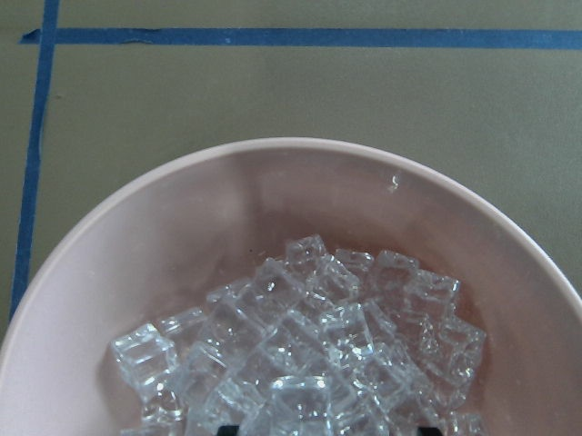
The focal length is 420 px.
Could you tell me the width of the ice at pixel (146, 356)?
Around 2.6 cm.
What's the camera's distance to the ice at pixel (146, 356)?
Around 19.0 cm.
